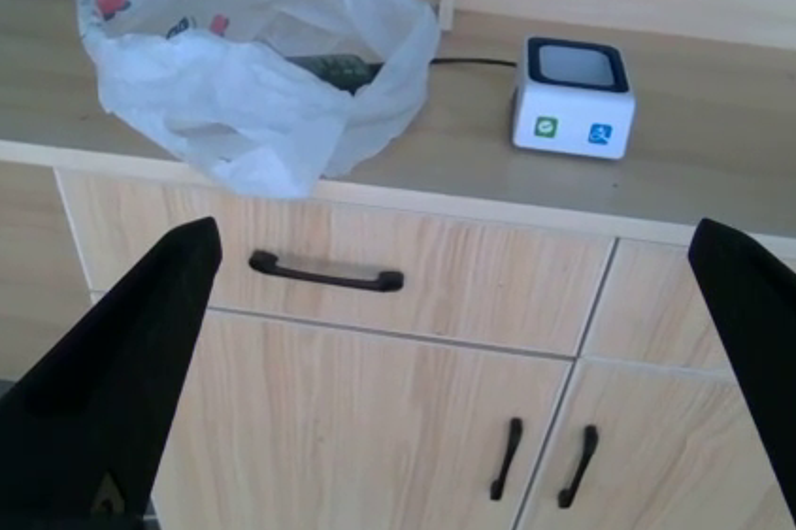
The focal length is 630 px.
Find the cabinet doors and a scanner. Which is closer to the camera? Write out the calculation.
Cabinet doors: pixel (538, 459), depth ≈ 63.0 cm
Scanner: pixel (578, 95), depth ≈ 49.4 cm
Compare the depths: 49.4 < 63.0
Closer: scanner
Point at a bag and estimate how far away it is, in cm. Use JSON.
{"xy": [255, 51], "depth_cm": 41.6}
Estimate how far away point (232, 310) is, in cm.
54.9
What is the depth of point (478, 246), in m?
0.481
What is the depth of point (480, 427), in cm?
60.8
